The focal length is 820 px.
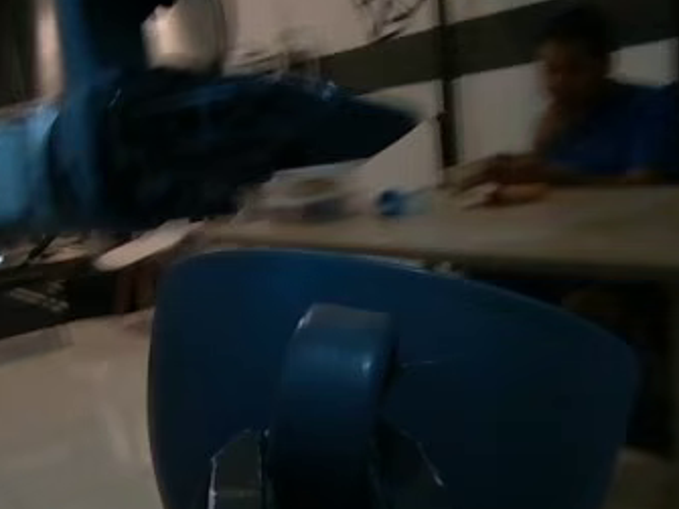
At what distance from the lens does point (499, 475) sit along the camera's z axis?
0.390 feet

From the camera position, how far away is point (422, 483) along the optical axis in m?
0.087

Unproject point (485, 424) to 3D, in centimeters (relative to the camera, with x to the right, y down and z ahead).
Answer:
(2.0, 2.4, 11.7)

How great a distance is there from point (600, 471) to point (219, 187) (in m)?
0.200

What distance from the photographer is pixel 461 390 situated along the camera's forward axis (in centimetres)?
11.6

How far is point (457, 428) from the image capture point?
11.7 cm

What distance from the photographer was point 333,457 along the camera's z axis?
0.291 feet

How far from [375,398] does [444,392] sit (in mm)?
26

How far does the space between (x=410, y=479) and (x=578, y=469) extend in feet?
0.149

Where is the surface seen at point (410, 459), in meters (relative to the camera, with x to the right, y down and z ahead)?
(0.008, 0.023, 0.091)

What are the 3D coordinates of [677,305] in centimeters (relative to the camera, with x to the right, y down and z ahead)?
(35.0, 5.4, 90.3)

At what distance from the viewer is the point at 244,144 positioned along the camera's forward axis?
0.923 feet

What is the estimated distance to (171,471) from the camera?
0.127 m

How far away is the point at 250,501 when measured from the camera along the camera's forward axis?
80 mm

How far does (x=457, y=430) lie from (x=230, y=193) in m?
0.204

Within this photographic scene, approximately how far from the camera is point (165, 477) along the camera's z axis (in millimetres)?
131
